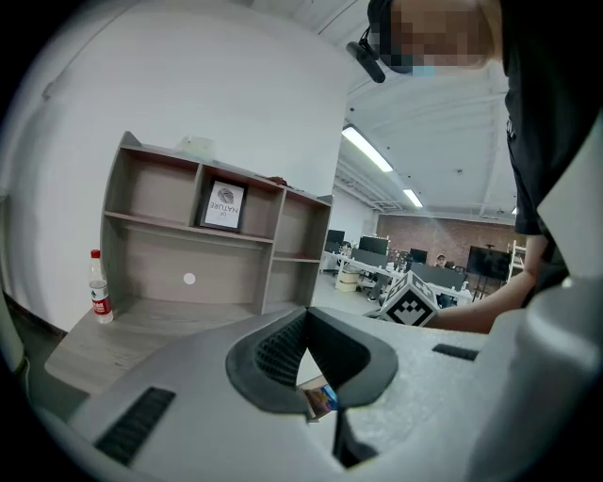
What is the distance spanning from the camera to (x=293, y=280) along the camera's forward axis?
0.76m

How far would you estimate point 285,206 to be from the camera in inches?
26.25

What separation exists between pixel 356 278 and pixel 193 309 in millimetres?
3048

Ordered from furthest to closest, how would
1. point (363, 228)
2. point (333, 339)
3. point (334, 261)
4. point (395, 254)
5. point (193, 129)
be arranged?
point (363, 228) → point (334, 261) → point (395, 254) → point (193, 129) → point (333, 339)

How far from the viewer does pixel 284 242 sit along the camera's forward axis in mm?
692

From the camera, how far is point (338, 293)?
2.76 metres

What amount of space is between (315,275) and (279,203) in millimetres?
381

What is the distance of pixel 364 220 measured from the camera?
176.33 inches

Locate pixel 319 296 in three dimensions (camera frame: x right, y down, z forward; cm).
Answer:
(31.7, 102.6, 245.6)

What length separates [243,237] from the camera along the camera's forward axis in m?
0.47

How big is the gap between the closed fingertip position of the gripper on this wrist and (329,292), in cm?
284.3

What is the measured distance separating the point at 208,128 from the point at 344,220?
3954 millimetres

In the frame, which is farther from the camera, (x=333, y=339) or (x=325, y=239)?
(x=325, y=239)

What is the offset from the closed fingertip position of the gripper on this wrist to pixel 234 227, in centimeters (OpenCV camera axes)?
(-27.0, -10.0, 40.6)

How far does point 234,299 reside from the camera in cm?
59.5

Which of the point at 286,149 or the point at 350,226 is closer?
the point at 286,149

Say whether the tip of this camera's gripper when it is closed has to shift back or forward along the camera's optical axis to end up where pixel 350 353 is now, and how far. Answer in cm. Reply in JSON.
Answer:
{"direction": "back", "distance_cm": 4.5}

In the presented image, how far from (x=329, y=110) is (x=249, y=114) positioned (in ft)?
1.73

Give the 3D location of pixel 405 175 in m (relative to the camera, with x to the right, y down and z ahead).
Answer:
(2.277, -1.415, 2.577)

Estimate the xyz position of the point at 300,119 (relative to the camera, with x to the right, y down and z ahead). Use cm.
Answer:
(-1.2, -64.4, 62.4)

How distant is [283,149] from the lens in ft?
2.01

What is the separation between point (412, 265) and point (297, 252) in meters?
2.05

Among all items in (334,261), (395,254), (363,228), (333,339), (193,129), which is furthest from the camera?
(363,228)

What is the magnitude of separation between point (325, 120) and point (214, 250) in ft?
3.08

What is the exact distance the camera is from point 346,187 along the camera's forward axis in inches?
146.29

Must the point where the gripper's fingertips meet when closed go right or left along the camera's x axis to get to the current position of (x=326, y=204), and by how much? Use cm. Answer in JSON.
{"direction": "right", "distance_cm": 10.4}
